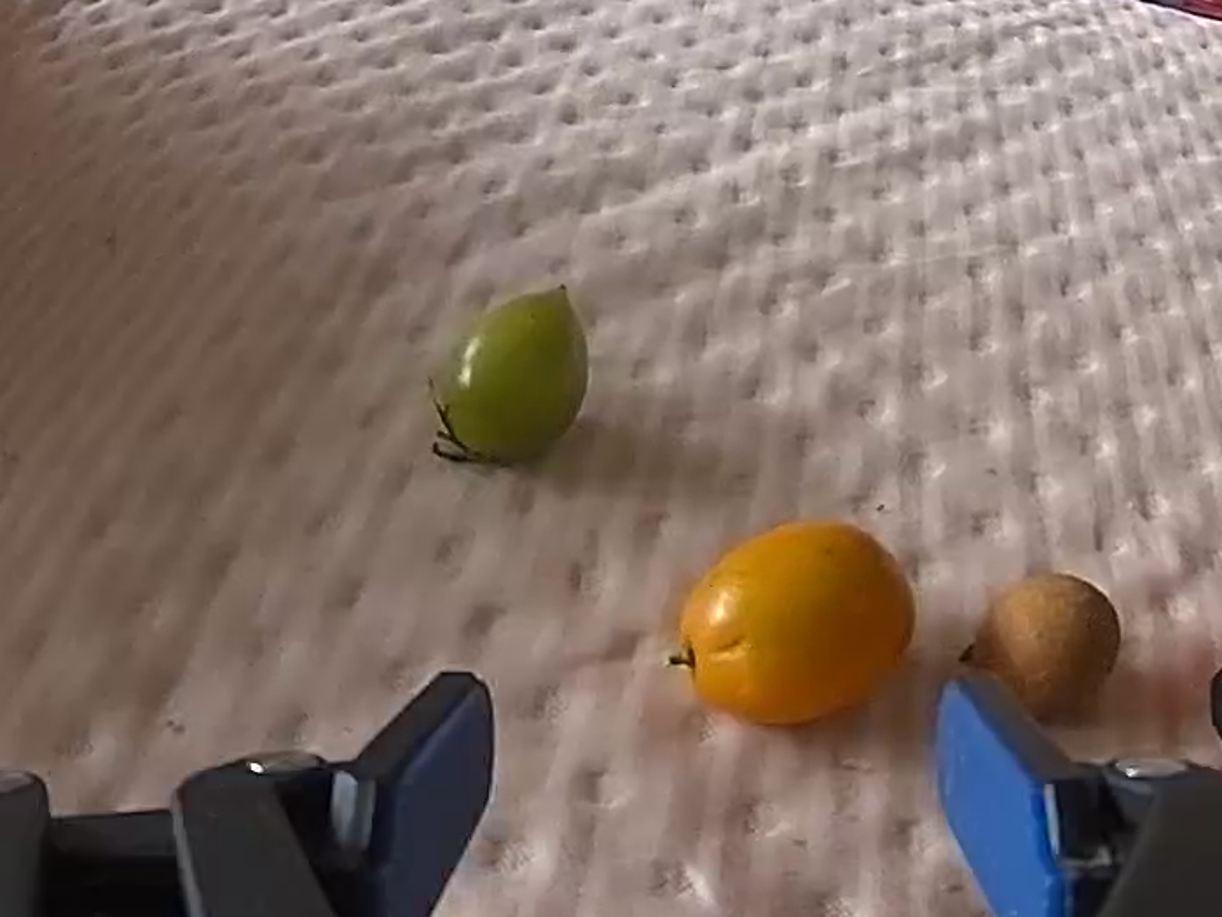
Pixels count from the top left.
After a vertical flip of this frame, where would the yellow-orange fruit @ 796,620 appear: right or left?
Right
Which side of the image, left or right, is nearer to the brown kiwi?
Right
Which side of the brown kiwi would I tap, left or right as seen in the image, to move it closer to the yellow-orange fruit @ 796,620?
Right
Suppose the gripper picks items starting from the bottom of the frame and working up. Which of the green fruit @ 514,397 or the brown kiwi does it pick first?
The brown kiwi
